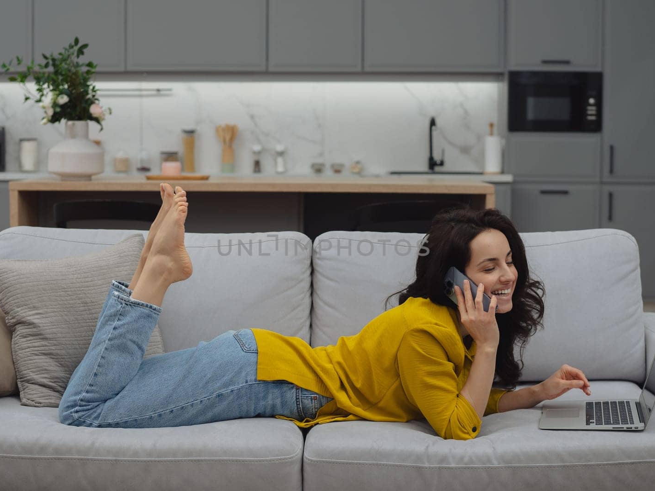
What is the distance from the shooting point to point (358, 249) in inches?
85.4

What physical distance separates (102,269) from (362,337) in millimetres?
747

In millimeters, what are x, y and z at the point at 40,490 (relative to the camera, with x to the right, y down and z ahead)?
(-632, 538, 1611)

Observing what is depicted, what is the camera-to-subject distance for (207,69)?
4947 millimetres

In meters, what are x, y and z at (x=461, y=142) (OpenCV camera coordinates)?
(0.96, -0.74, 5.27)

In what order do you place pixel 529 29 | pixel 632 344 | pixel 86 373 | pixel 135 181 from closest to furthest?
pixel 86 373 → pixel 632 344 → pixel 135 181 → pixel 529 29

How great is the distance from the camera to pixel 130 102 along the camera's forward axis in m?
5.31

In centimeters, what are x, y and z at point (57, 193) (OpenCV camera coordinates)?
(-130, -25, 352)

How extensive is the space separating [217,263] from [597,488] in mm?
1179

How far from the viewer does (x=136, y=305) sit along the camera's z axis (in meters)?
1.74

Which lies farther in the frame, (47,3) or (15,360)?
(47,3)

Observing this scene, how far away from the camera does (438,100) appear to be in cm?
524

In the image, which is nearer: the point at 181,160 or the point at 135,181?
the point at 135,181

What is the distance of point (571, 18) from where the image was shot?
4.73 m

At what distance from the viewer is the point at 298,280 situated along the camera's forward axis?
217cm

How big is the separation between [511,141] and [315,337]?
3037 millimetres

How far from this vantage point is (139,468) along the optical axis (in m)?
1.58

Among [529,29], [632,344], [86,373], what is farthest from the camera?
[529,29]

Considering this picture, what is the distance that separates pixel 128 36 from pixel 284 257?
3320 mm

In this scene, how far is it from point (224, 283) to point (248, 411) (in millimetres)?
487

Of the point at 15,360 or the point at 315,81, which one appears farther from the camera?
the point at 315,81

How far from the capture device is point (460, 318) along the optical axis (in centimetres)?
167

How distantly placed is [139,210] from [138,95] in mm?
2544
